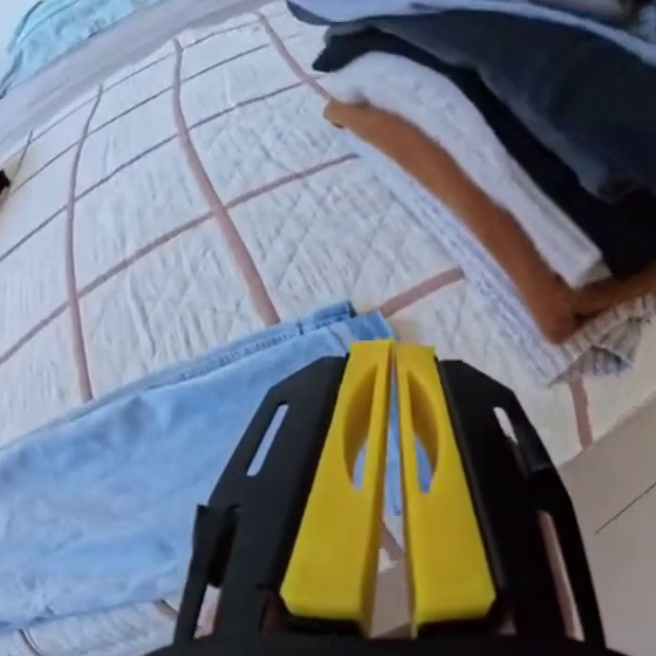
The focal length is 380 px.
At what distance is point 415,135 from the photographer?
283mm

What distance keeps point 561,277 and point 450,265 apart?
12.2 centimetres

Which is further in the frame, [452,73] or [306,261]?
[306,261]

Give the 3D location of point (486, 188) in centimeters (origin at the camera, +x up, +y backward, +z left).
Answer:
(9.0, -22.2, -9.5)

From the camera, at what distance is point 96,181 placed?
19.89 inches

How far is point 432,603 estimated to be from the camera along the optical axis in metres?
0.051

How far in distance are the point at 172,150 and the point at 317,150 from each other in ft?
0.696

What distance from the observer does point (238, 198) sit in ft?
1.366

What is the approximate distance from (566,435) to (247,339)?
283mm

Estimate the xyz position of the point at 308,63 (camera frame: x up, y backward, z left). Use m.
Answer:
(0.416, -0.544, 0.046)

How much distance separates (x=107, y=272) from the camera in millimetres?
404

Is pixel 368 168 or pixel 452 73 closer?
pixel 452 73

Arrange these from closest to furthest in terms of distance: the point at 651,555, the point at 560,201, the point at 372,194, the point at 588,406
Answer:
the point at 560,201 → the point at 588,406 → the point at 372,194 → the point at 651,555

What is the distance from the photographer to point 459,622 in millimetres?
49

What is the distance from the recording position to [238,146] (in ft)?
1.530

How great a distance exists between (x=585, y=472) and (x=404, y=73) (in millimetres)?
980

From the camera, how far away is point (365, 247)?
34.9 cm

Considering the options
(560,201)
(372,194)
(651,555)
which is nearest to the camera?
(560,201)

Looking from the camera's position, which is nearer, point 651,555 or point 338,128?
point 338,128

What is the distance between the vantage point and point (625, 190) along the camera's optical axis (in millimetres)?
149

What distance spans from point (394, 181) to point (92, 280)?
1.116ft

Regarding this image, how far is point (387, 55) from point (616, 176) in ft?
0.642

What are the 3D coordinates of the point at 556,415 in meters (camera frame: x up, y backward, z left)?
(-0.066, -0.269, -0.185)
